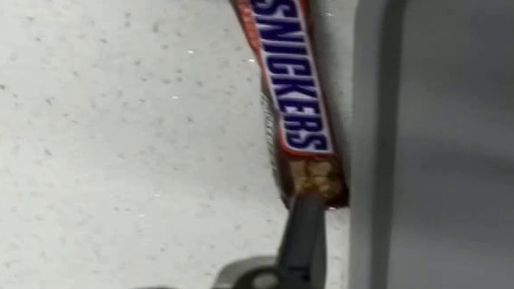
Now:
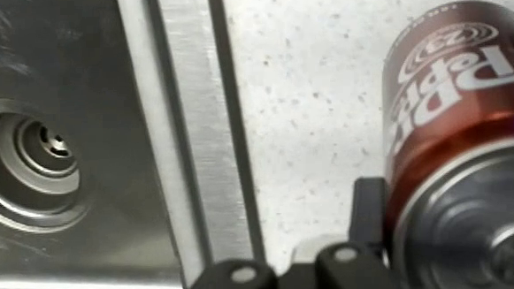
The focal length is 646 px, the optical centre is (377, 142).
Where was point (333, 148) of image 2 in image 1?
[16, 141]
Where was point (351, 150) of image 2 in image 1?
[34, 146]
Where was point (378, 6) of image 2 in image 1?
[72, 21]
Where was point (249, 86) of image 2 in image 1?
out of view
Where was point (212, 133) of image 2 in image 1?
out of view
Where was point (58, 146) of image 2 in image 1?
out of view
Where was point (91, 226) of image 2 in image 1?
out of view
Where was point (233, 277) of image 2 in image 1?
on the gripper
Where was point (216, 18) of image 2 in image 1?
out of view
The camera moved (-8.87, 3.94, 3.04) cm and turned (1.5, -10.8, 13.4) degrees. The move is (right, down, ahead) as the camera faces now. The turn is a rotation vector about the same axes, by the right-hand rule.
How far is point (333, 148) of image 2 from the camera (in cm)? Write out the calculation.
Same point in image 1: (16, 141)
Lens distortion: small
Without the rotation = (16, 141) rotated by (-1.5, 10.8, -13.4) degrees = (171, 221)
Parallax in x = 171 - 333 = -162 px
Pixels from centre = 171 - 377 = -206 px
Depth = (focal length * move right - pixels from centre * move ahead) / parallax = (646 * (-8.87) - (-206) * 3.04) / (-162) = (-5730.02 - (-626.24)) / (-162) = -5103.78 / (-162) = 31.5 cm
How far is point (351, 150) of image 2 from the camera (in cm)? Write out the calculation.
Same point in image 1: (34, 146)
Lens distortion: small
Without the rotation = (34, 146) rotated by (-1.5, 10.8, -13.4) degrees = (187, 222)
Parallax in x = 187 - 351 = -164 px
Pixels from centre = 187 - 377 = -190 px
Depth = (focal length * move right - pixels from centre * move ahead) / parallax = (646 * (-8.87) - (-190) * 3.04) / (-164) = (-5730.02 - (-577.6)) / (-164) = -5152.42 / (-164) = 31.4 cm
